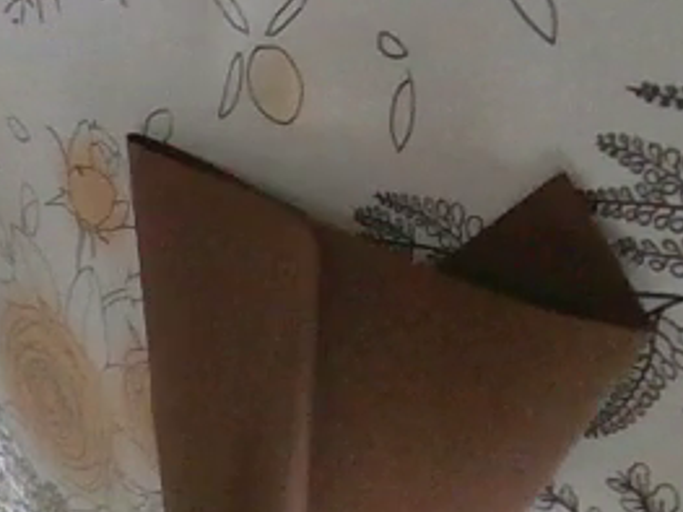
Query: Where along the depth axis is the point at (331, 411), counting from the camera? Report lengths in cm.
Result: 12.2 centimeters.
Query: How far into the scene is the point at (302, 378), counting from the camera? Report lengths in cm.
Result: 12.4 centimeters.
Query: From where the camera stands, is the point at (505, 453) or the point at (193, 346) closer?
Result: The point at (505, 453).
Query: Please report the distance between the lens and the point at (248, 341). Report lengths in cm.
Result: 13.0 centimeters.
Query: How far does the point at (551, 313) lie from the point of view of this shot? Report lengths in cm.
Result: 9.7 centimeters.
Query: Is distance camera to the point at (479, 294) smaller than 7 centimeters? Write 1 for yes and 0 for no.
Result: 0
